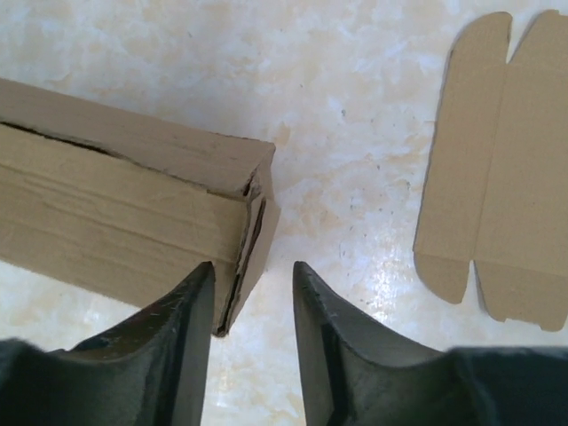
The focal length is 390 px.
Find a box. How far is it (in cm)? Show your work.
Location: (531, 208)
Edge pixels: (527, 34), (527, 320)
Size in the image = 320 - 34 = 286 px
Physical size: about 24.2 cm
Distance = focal length * physical size / size in the image = 390 * 24.2 / 286 = 33.0 cm
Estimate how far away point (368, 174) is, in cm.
33.5
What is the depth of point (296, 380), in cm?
33.6
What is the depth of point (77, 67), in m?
0.357
